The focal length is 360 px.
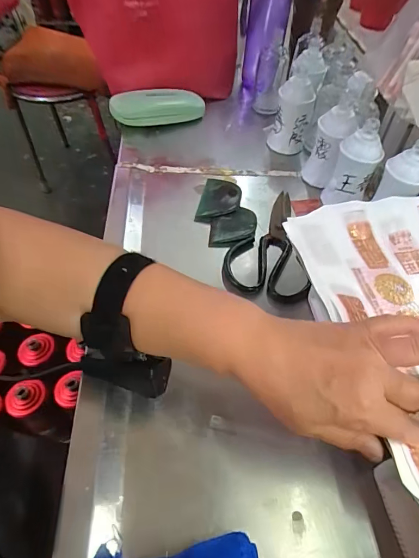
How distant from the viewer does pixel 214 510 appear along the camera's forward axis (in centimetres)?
26.6

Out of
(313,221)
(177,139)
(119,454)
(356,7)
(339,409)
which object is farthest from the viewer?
(356,7)

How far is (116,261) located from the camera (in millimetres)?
264

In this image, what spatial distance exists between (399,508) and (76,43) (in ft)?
4.790

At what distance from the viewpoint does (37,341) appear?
802mm

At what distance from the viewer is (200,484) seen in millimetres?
279

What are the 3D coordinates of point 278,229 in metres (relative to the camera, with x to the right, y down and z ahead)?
(0.090, -0.063, 0.467)

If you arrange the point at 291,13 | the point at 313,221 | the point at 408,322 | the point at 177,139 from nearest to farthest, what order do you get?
the point at 408,322 → the point at 313,221 → the point at 177,139 → the point at 291,13

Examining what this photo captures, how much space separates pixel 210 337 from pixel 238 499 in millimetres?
135

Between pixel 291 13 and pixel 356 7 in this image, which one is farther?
pixel 356 7

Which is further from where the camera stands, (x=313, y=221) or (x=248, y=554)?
(x=313, y=221)

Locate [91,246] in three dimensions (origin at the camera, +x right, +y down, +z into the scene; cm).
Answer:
(-8.8, -2.4, 27.8)

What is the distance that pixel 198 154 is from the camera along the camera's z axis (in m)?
0.597

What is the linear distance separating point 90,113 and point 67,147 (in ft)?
0.602

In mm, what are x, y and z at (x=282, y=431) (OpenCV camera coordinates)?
(64, 133, 305)

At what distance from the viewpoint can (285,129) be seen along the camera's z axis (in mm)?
569

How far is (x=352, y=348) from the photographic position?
23.1 centimetres

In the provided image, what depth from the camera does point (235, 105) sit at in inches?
27.03

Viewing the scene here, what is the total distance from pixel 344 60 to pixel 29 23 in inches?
43.80

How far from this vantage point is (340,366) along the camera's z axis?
0.224 metres

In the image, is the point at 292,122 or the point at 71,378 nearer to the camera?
the point at 292,122

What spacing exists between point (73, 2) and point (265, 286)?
56.9 cm
